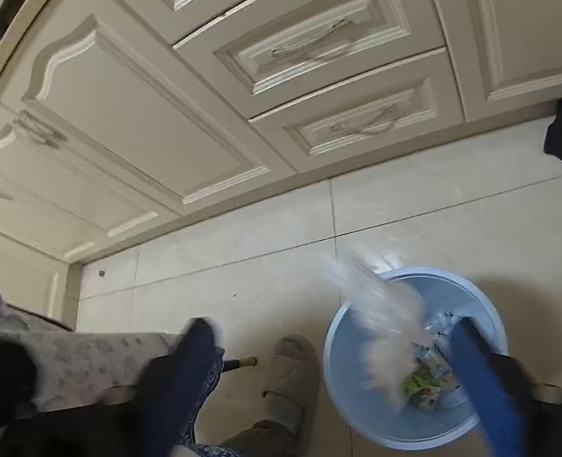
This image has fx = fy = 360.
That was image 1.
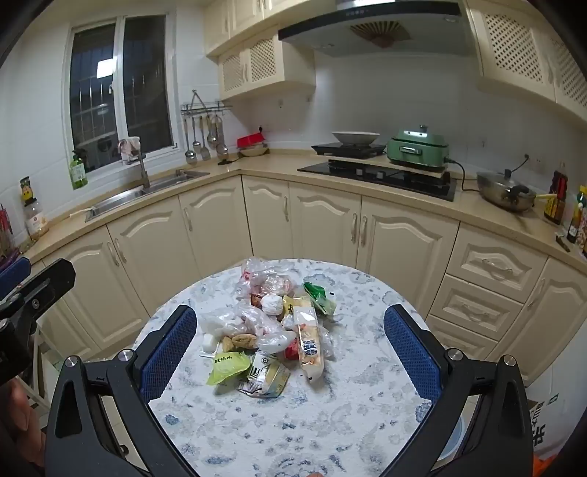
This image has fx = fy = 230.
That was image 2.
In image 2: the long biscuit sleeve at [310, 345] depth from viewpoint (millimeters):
277
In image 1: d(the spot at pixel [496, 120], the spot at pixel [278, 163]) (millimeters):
485
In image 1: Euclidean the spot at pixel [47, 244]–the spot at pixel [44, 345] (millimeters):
1189
